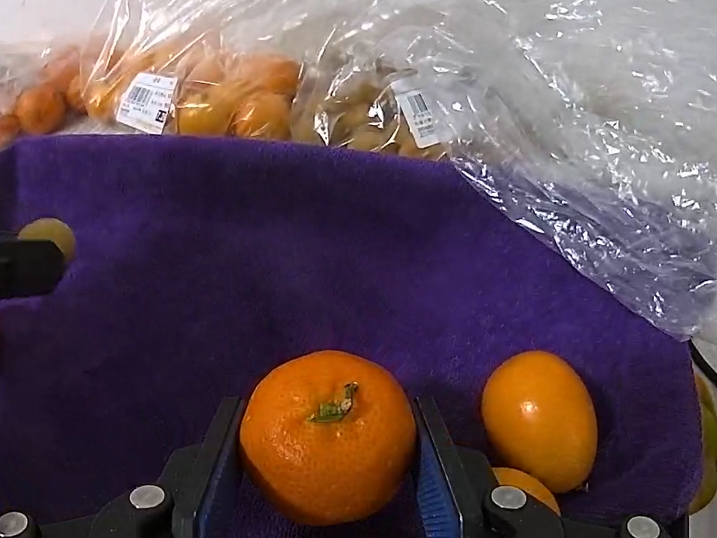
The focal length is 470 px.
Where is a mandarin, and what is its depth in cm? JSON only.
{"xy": [328, 434], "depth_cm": 9.3}
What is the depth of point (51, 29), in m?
0.352
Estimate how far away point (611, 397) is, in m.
0.122
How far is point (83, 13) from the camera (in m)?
0.335
